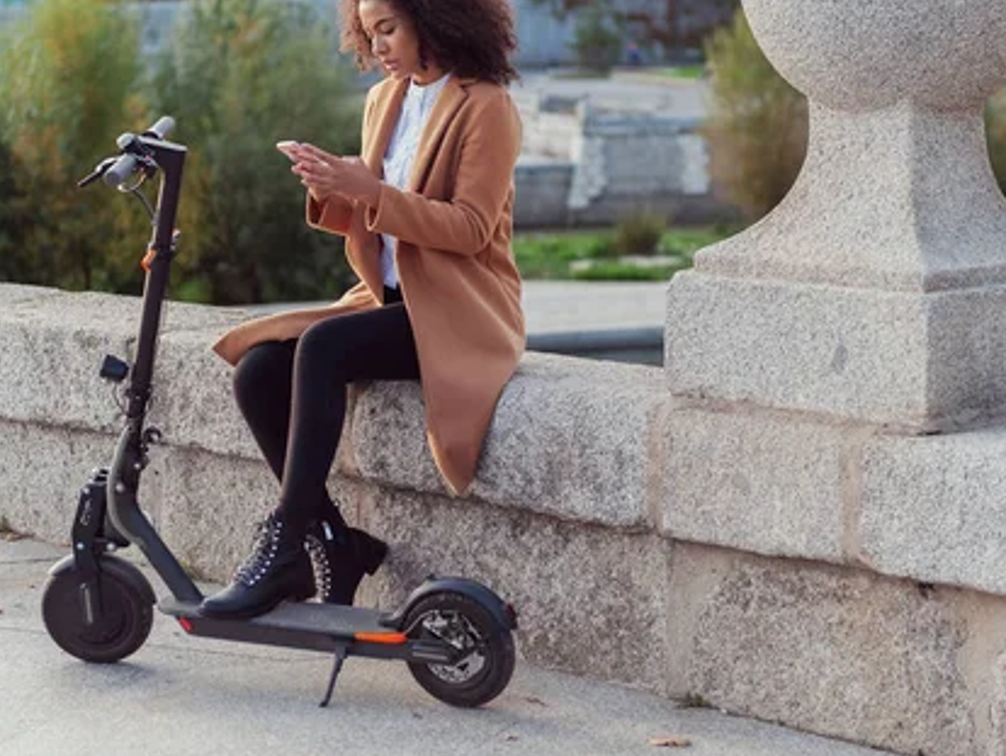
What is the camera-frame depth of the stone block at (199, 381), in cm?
535.5
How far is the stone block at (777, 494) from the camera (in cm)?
432.4
